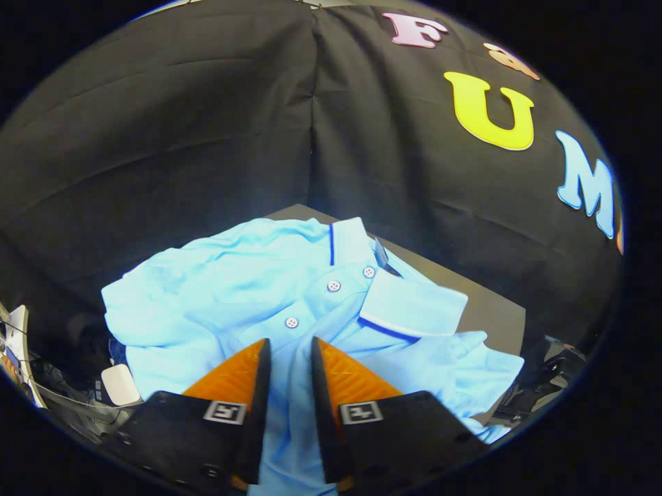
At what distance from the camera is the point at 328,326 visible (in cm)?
14.7

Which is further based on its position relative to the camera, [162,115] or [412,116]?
[412,116]

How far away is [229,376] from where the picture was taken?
0.083 meters

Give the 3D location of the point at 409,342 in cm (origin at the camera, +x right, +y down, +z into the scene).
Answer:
(5.9, 7.6, 14.3)

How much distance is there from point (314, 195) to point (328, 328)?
81.7 cm

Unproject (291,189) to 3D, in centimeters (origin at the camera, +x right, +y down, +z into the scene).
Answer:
(-14.1, -24.9, 80.2)

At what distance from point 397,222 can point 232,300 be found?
721mm

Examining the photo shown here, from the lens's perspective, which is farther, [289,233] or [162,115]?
[162,115]

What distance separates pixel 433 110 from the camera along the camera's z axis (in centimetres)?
53.2

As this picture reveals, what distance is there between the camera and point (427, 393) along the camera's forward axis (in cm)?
6.6

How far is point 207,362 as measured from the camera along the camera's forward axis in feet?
0.354

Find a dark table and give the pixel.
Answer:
(494, 316)

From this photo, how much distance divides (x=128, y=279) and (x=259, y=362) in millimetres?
156

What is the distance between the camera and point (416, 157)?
0.648 meters

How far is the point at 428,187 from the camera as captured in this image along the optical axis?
667 millimetres

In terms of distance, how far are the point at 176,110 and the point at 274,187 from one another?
0.455 meters

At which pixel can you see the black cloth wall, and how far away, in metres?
[159,138], 0.391 metres

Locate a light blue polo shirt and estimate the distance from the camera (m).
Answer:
[235,296], 0.158 m

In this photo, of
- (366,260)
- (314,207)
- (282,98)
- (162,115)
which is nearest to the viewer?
(366,260)

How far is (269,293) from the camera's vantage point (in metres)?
0.165
